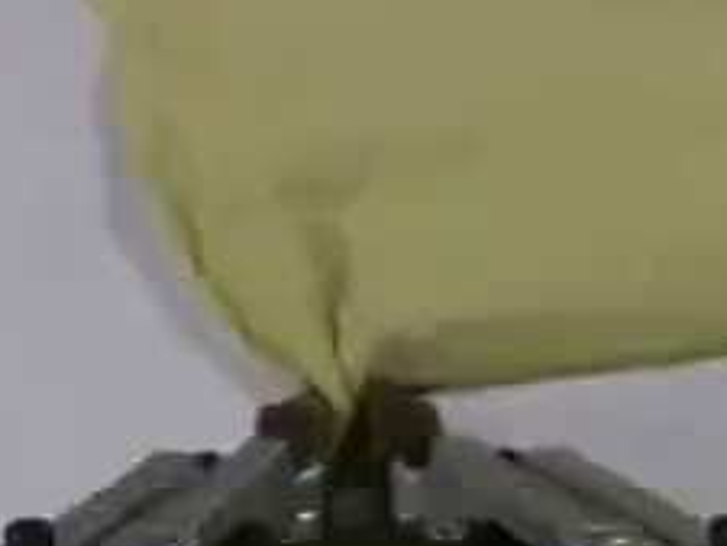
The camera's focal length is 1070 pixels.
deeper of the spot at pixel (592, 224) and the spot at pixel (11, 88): spot at pixel (11, 88)
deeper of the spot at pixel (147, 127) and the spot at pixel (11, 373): spot at pixel (147, 127)
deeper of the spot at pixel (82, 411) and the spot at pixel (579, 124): spot at pixel (579, 124)
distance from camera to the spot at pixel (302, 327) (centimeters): 25.6
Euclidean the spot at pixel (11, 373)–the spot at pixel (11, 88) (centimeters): 14.5
